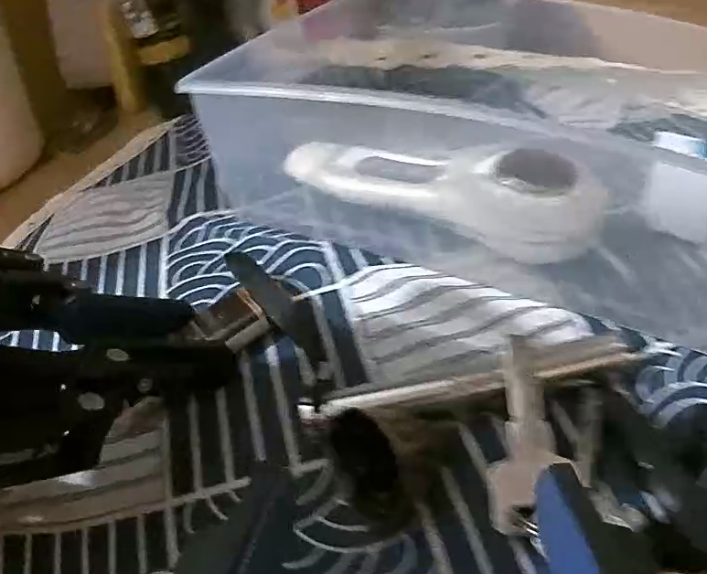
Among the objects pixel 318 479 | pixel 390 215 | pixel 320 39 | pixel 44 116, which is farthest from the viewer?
pixel 44 116

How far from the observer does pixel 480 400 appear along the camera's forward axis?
0.165 m

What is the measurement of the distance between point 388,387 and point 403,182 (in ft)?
0.237

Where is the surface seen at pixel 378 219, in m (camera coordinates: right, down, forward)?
(0.009, -0.026, 0.213)

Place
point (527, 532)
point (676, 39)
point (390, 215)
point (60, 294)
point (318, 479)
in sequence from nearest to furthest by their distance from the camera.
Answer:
1. point (527, 532)
2. point (318, 479)
3. point (60, 294)
4. point (390, 215)
5. point (676, 39)

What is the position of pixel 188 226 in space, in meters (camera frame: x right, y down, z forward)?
(-0.080, -0.030, 0.265)

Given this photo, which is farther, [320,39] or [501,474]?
[320,39]

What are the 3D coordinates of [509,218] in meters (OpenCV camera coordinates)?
(0.051, -0.023, 0.179)

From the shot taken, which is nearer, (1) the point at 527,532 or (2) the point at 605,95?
(1) the point at 527,532

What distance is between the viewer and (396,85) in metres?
0.345

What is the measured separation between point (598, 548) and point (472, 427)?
0.280ft

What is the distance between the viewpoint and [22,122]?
38.0 centimetres

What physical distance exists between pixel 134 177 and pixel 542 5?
0.251 m

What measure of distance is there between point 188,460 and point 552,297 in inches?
5.34

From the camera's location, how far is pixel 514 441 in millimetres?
147

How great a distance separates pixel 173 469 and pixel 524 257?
0.136 meters

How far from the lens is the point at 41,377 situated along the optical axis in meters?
0.128

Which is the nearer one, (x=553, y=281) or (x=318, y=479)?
(x=318, y=479)

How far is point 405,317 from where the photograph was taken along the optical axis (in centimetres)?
20.1

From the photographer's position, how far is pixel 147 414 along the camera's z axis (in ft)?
0.611

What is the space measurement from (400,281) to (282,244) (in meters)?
0.057

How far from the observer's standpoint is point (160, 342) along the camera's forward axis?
0.171 meters

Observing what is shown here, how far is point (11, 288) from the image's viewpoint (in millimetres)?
169
